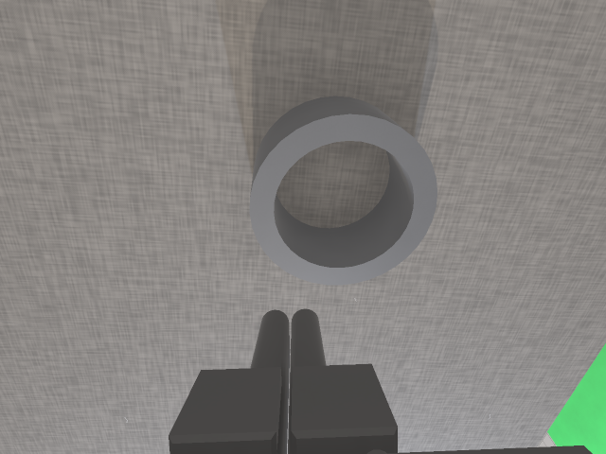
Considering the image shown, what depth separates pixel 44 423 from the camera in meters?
0.340

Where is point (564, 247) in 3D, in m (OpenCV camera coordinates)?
(0.200, 0.016, 0.285)

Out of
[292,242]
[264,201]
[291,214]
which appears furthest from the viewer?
[291,214]

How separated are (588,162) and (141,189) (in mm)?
296

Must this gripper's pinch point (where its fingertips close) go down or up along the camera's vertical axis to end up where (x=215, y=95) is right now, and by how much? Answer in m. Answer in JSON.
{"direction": "up", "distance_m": 0.119}

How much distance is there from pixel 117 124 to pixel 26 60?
0.052 meters

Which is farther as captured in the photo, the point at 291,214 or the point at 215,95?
the point at 291,214

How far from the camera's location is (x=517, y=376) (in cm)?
35.6

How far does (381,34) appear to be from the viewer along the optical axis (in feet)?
0.671

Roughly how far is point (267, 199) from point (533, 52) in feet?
0.574

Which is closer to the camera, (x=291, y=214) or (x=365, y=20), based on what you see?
(x=365, y=20)

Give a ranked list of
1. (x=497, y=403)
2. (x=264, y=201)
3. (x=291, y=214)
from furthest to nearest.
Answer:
(x=497, y=403)
(x=291, y=214)
(x=264, y=201)

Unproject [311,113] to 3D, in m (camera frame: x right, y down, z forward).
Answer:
(0.005, -0.059, 0.192)

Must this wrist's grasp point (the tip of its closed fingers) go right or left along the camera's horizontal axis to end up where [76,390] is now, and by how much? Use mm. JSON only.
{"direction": "left", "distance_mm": 191}

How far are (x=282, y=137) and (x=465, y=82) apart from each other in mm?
119

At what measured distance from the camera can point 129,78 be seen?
0.676ft

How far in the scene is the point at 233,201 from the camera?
0.247m

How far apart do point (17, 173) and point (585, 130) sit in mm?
357

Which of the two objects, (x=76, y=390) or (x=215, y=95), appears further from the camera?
(x=76, y=390)

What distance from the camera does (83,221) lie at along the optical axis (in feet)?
0.807

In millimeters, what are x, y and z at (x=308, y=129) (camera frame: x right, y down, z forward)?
(2, -47, 179)

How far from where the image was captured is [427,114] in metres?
0.228

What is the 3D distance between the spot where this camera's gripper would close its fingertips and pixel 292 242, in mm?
79

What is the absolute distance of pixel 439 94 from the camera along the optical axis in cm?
22.2

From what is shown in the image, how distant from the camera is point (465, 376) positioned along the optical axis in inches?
13.79

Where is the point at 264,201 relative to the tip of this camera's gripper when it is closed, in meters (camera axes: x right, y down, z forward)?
(-0.015, -0.057, 0.046)

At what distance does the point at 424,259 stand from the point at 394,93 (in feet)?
0.413
